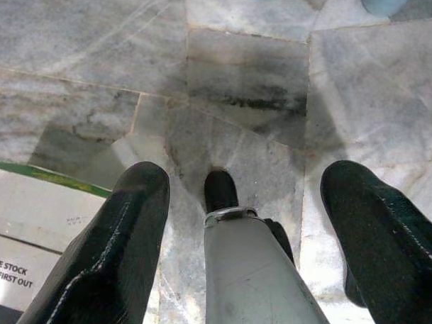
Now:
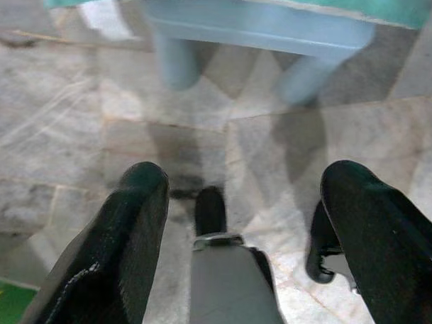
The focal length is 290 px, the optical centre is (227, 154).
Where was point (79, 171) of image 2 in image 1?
[162, 79]
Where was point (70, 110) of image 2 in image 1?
[156, 19]
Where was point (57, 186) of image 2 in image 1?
[141, 93]
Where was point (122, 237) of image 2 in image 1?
on the gripper
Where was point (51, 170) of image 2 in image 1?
[135, 77]
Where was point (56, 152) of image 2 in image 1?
[140, 60]
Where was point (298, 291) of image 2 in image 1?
hidden
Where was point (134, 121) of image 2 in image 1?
[217, 30]
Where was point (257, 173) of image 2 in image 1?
[340, 85]
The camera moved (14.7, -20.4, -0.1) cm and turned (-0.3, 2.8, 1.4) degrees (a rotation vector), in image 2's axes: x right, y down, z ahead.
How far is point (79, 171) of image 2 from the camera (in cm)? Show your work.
Same point in image 1: (162, 79)
Lens distortion: small
Corrected for the turn = (162, 79) rotated by (0.3, -2.8, -1.4) degrees = (145, 78)
Shift in y = 78 − 171 = -93 px
Pixels from centre = 78 − 154 = -76 px
Depth = (focal length × move down − pixels from centre × move ahead) / shift = (290 × (-20.4) − (-76) × (-0.1)) / (-93) = (-5916 − 7.6) / (-93) = -5923.6 / (-93) = 63.7 cm
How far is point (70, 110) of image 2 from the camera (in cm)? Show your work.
Same point in image 1: (156, 19)
Lens distortion: small
Corrected for the turn = (156, 19) rotated by (0.3, -2.8, -1.4) degrees = (137, 17)
Shift in y = 17 − 110 = -93 px
Pixels from centre = 17 − 154 = -137 px
Depth = (focal length × move down − pixels from centre × move ahead) / shift = (290 × (-20.4) − (-137) × (-0.1)) / (-93) = (-5916 − 13.7) / (-93) = -5929.7 / (-93) = 63.8 cm
